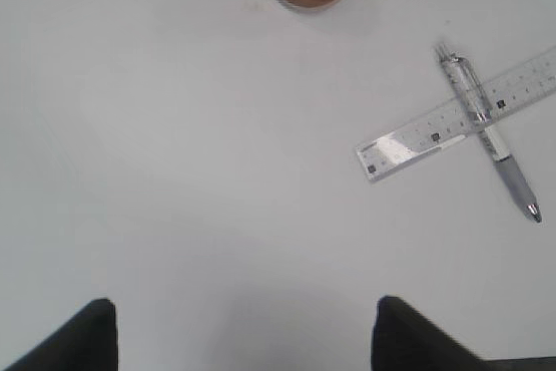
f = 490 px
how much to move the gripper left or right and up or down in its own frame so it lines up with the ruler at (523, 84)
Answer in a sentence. Move the gripper 20.3 centimetres to the right and 2.4 centimetres up.
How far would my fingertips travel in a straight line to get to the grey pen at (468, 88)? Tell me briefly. 30.4 centimetres in a straight line.
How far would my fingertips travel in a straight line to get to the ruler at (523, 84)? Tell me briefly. 33.6 centimetres in a straight line.
